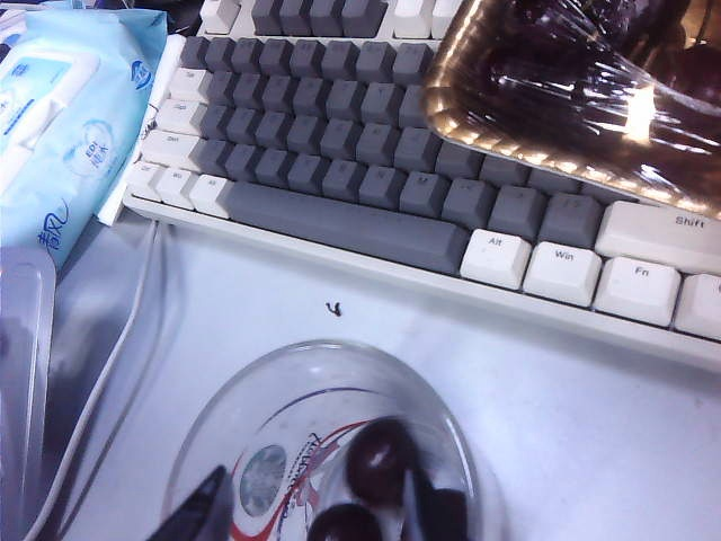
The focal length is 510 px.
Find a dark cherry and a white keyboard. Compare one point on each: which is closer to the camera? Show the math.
Dark cherry: pixel (349, 521), depth ≈ 17.1 cm
White keyboard: pixel (291, 145), depth ≈ 24.0 cm
Depths: 17.1 < 24.0
Closer to the camera: dark cherry
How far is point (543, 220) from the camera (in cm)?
18.3
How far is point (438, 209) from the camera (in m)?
0.20
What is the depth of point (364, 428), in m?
0.19
